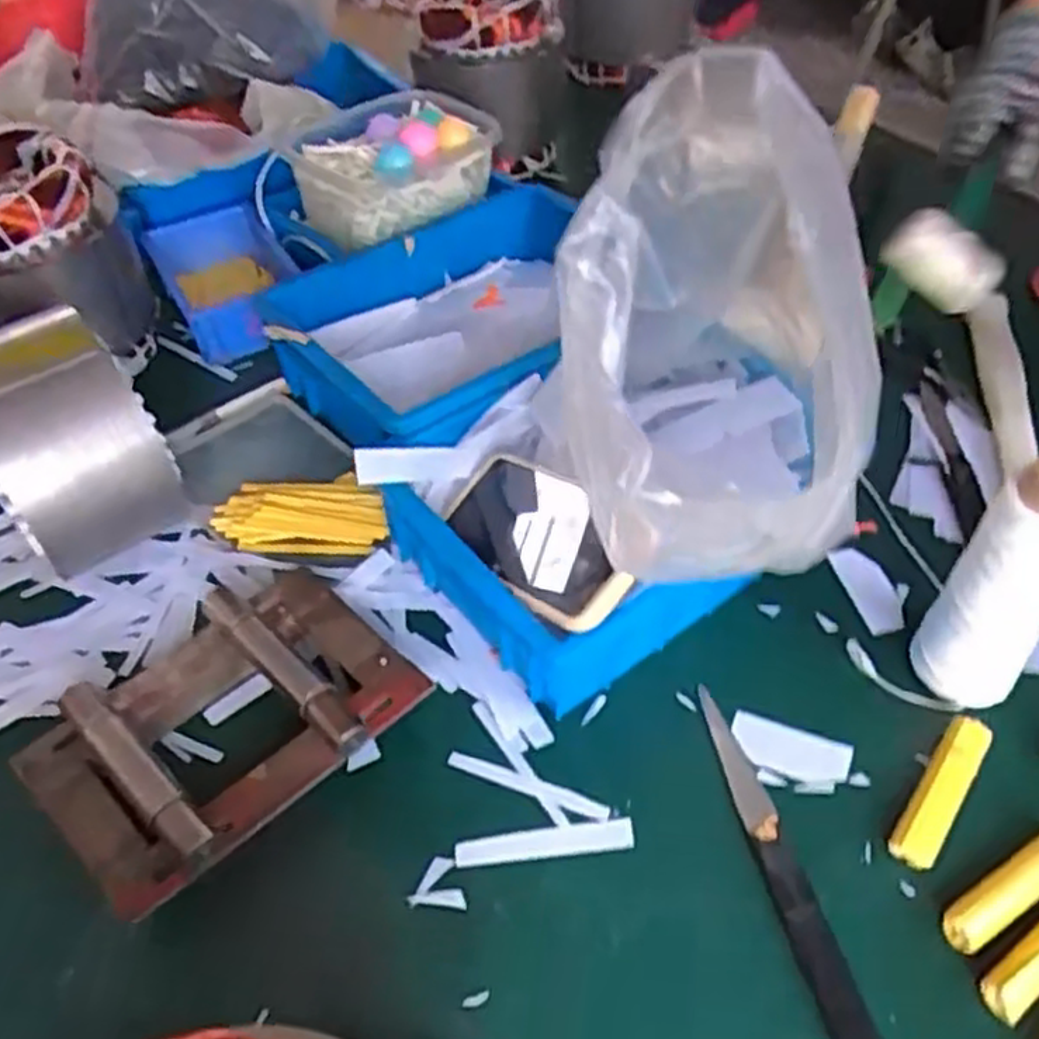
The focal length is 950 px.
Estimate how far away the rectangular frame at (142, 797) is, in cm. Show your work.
Endpoints: (63, 840), (359, 617)
Physical size ≈ 21.3 cm
Size in pixels = √((359 - 63)² + (840 - 617)²) = 371 px
Depth = focal length · physical size / size in pixels = 950 · 21.3 / 371 = 54.5 cm
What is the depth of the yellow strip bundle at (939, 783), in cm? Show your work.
Endpoints: (977, 719), (905, 864)
Physical size ≈ 9.1 cm
Size in pixels = √((977 - 905)² + (864 - 719)²) = 162 px
Depth = focal length · physical size / size in pixels = 950 · 9.1 / 162 = 53.4 cm
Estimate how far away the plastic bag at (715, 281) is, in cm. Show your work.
Endpoints: (695, 49), (739, 576)
Physical size ≈ 27.6 cm
Size in pixels = √((739 - 695)² + (576 - 49)²) = 529 px
Depth = focal length · physical size / size in pixels = 950 · 27.6 / 529 = 49.6 cm
